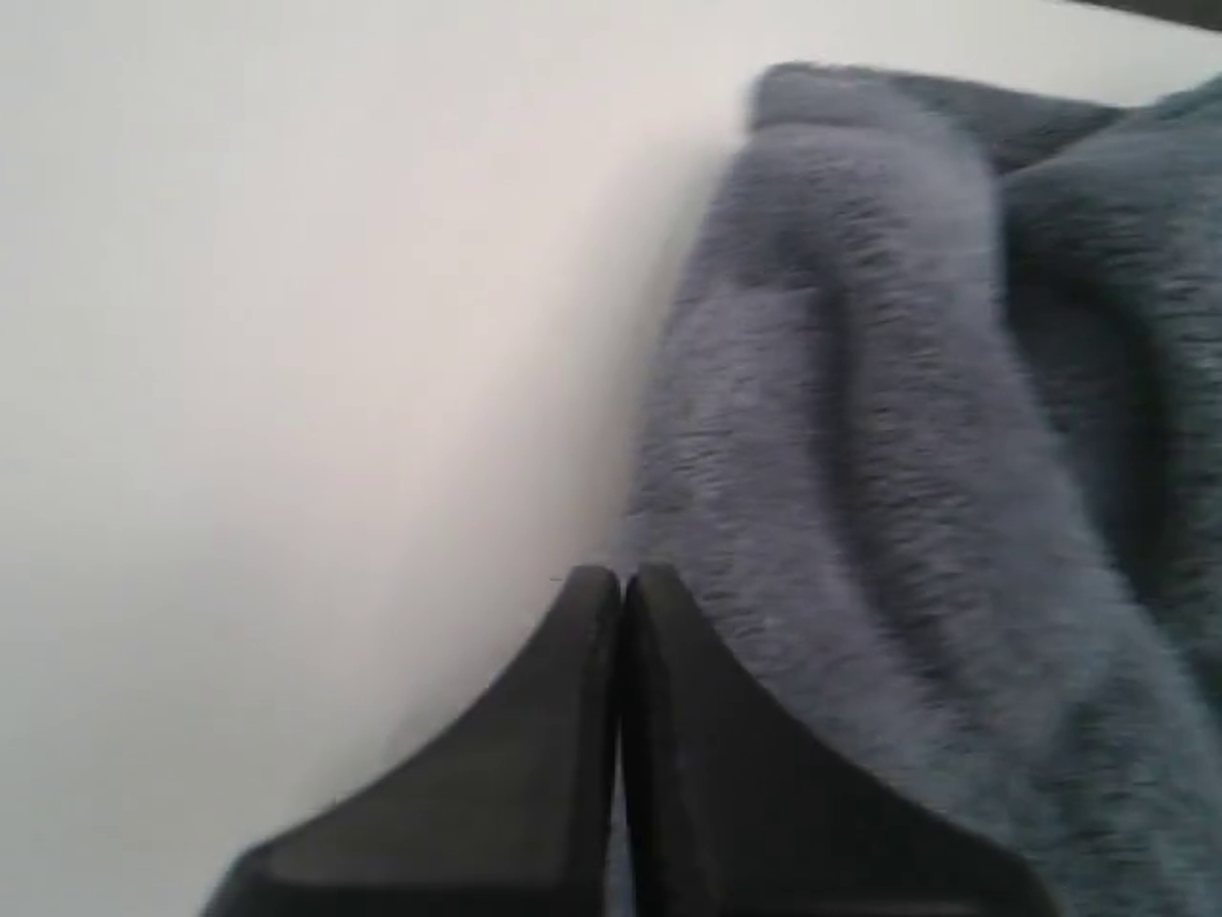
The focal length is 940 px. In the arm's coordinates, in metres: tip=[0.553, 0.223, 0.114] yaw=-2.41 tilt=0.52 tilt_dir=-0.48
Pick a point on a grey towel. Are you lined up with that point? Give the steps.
Grey towel: pixel (930, 469)
Spot straight below the gripper: (700, 615)
Gap right in the picture ≈ 0.044 m
Gap up in the picture ≈ 0.031 m
Picture right, in the arm's axes = (cos(yaw), sin(yaw)) = (cos(-2.41), sin(-2.41)) = (-0.744, -0.668)
Picture up, in the arm's axes = (-sin(yaw), cos(yaw)) = (0.668, -0.744)
Move = gap right × picture right + gap up × picture up = 0.044 × (-0.744, -0.668) + 0.031 × (0.668, -0.744) = (-0.012, -0.052) m
New position = tip + move = (0.553, 0.223) + (-0.012, -0.052) = (0.541, 0.171) m
Distance to move = √((-0.012)² + (-0.052)²) = 0.053 m
Lined up (within 0.02 m)? 0.053 ≥ 0.02, so no
